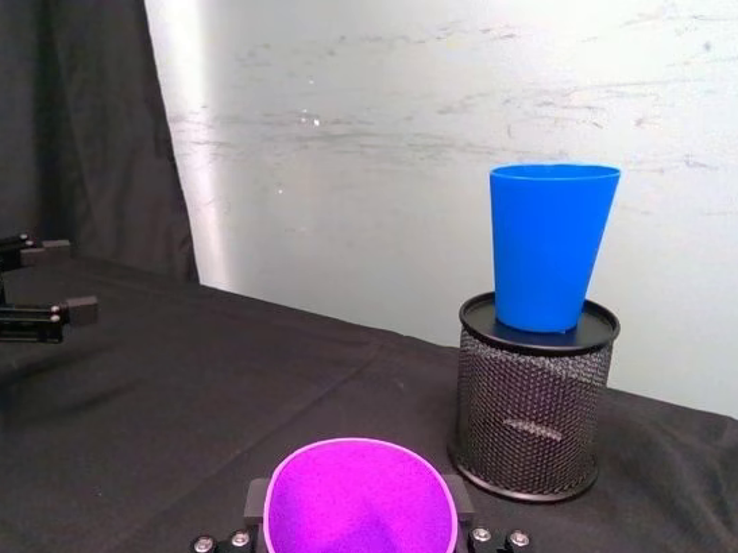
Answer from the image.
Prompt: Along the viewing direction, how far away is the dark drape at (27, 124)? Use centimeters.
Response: 76.5

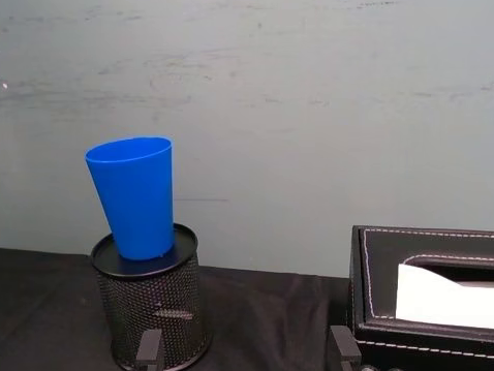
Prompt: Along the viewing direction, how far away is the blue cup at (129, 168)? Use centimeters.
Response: 26.8

